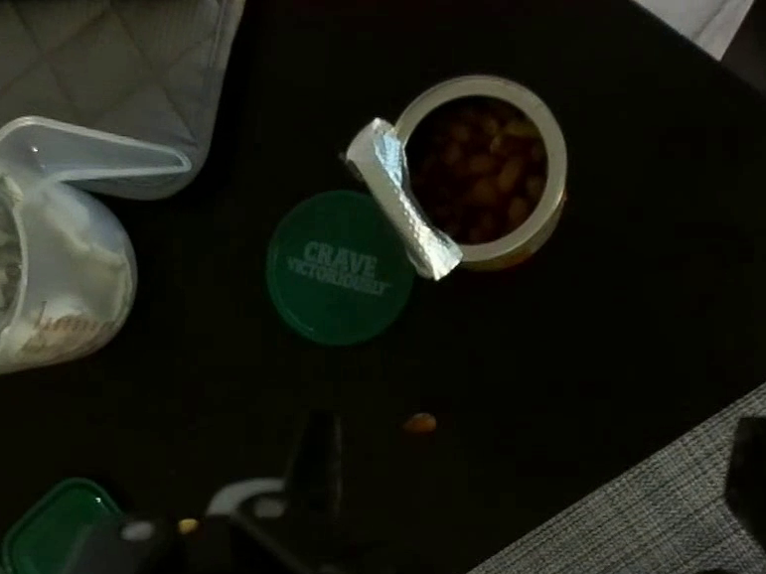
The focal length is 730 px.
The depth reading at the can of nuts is 34 cm.
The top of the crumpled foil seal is 8 cm above the table.
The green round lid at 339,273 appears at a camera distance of 42 cm.
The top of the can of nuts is 6 cm above the table.
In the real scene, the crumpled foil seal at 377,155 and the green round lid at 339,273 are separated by 10 cm, point to point.
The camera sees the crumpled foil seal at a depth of 33 cm.
